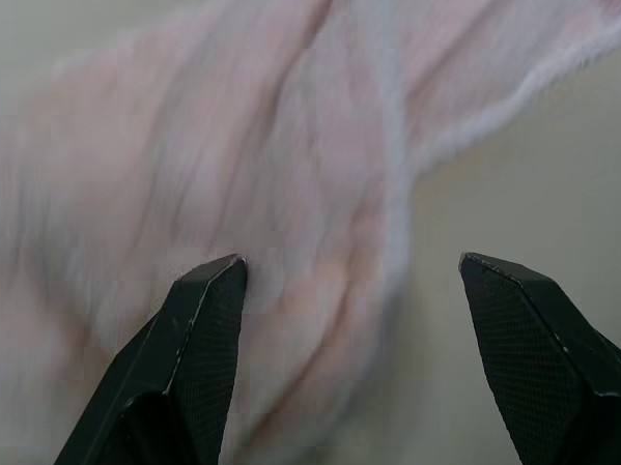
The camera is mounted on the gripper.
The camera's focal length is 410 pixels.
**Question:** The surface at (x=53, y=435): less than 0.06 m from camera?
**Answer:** no

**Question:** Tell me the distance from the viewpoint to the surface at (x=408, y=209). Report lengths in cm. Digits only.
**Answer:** 12.0

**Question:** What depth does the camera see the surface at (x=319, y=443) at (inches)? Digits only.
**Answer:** 3.9

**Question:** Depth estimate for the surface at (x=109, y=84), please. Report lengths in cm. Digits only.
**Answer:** 14.9

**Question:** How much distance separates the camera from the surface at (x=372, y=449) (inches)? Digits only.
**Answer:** 4.0

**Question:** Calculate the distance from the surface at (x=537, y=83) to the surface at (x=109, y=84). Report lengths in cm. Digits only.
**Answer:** 15.7

